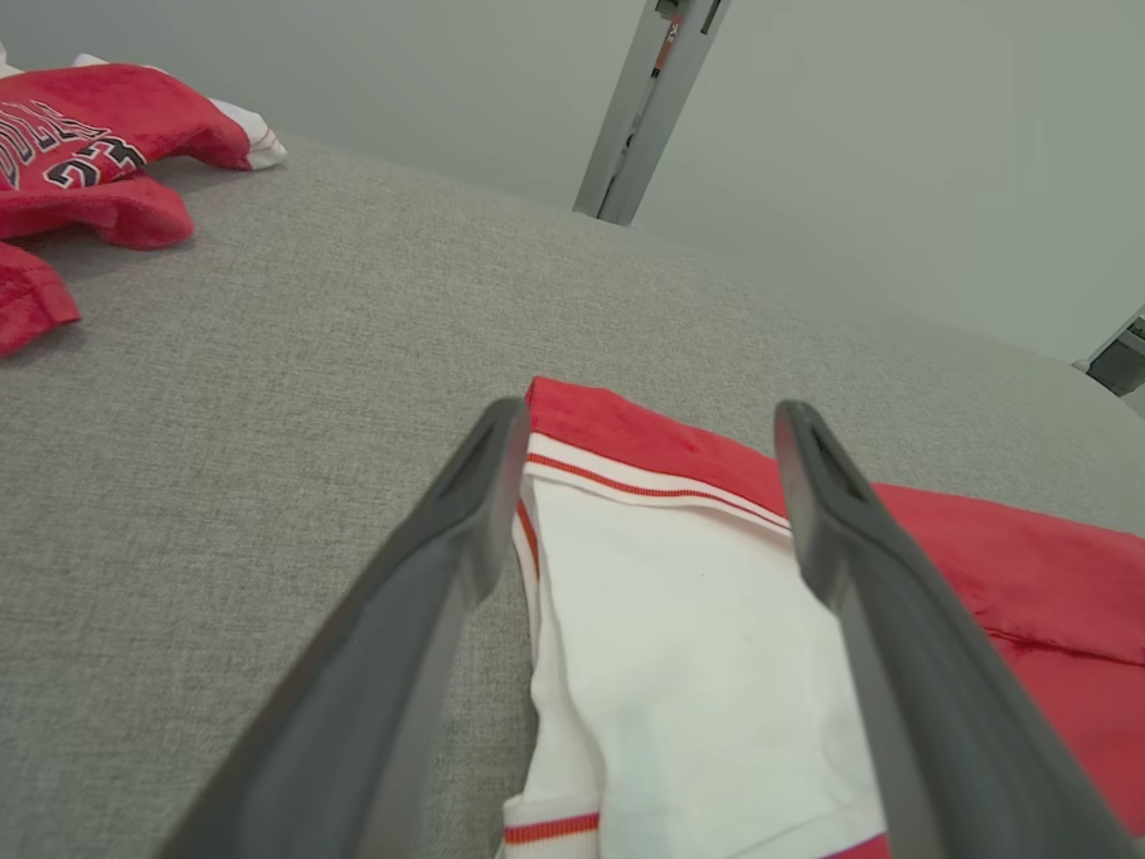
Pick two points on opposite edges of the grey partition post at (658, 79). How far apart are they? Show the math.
True size: about 7.4 cm
Edges: (624, 65), (688, 91)
Apparent size = sqrt((688 - 624)^2 + (91 - 65)^2) = 69 px
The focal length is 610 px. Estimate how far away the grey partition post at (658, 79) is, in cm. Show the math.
Distance = focal length * true size / apparent size = 610 * 7.4 / 69 = 65.4 cm
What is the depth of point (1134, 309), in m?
1.046
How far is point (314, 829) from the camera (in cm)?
5.0
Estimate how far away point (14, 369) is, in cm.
18.0
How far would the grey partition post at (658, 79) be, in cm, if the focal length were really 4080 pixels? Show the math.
Distance = focal length * true size / apparent size = 4080 * 7.4 / 69 = 437.6 cm
